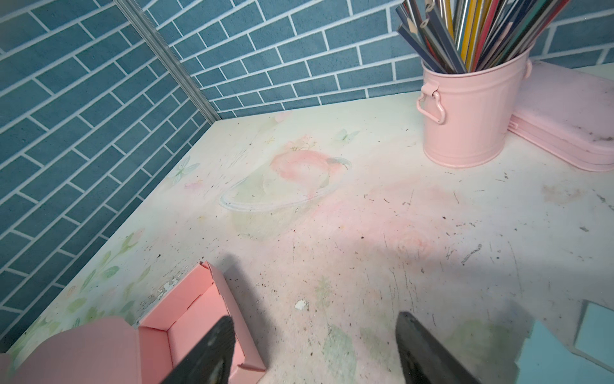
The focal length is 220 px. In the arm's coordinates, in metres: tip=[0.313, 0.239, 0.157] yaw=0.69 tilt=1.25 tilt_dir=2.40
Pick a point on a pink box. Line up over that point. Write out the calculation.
Pink box: pixel (180, 320)
Where the gripper would land: (373, 373)
Offset right in the image ≈ -0.255 m
Offset up in the image ≈ 0.067 m
Image right, in the arm's axes = (cos(yaw), sin(yaw)) = (cos(0.69), sin(0.69)) = (0.771, 0.637)
Image up, in the arm's axes = (-sin(yaw), cos(yaw)) = (-0.637, 0.771)
Move = offset right * image right + offset up * image up = -0.255 * (0.771, 0.637) + 0.067 * (-0.637, 0.771) = (-0.239, -0.111) m
Target = tip + move = (0.313, 0.239) + (-0.239, -0.111) = (0.074, 0.128) m
Length of the move = sqrt((-0.239)^2 + (-0.111)^2) = 0.264 m
Already lined up (within 0.02 m)? 0.264 >= 0.02, so no
